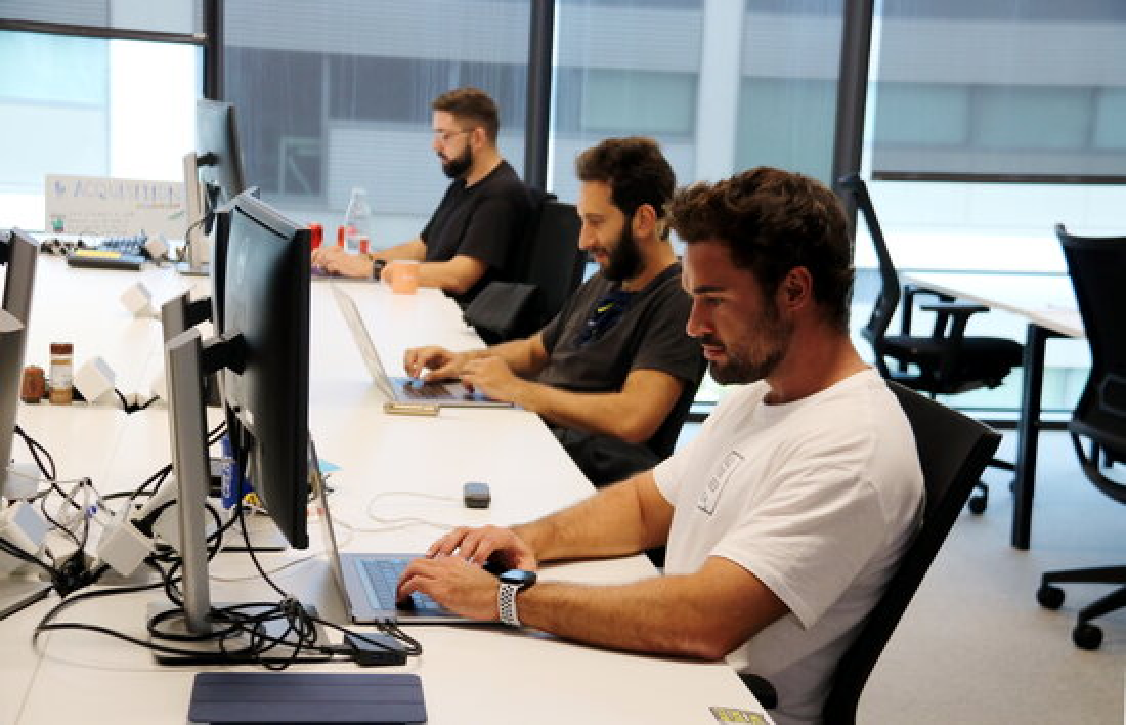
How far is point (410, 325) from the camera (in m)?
2.99
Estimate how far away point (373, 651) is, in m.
1.62
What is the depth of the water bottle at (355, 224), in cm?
554.7
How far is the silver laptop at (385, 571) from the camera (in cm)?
182.0
